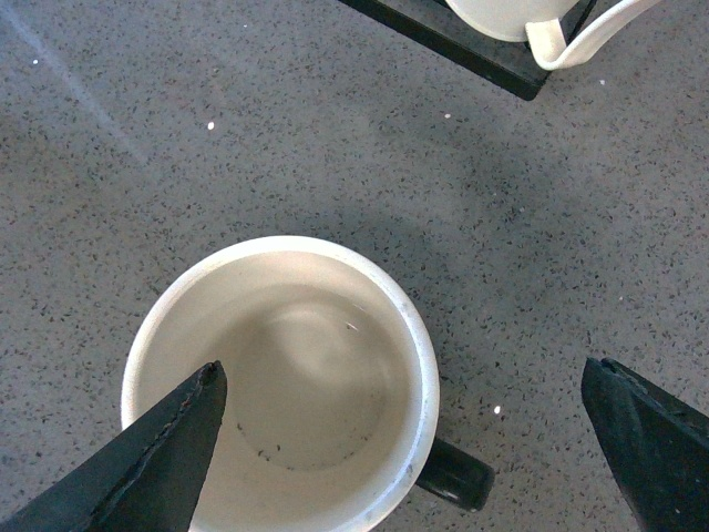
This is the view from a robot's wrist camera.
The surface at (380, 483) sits 0.133 meters from the camera.
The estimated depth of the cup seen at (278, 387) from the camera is 0.213 meters.
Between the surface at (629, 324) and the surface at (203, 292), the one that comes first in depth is the surface at (203, 292).
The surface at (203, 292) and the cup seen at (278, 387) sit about 0.079 meters from each other.
